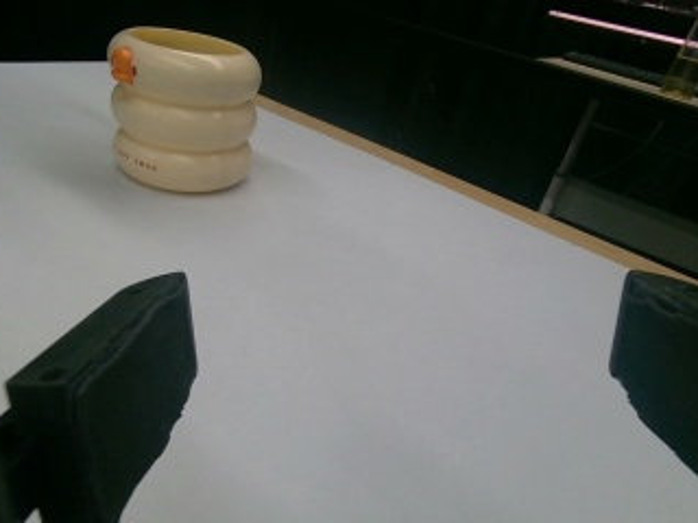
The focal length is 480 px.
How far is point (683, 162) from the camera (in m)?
1.451
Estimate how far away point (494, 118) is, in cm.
157.9
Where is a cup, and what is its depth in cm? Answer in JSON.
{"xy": [184, 73], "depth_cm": 30.1}
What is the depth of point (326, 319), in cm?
26.5
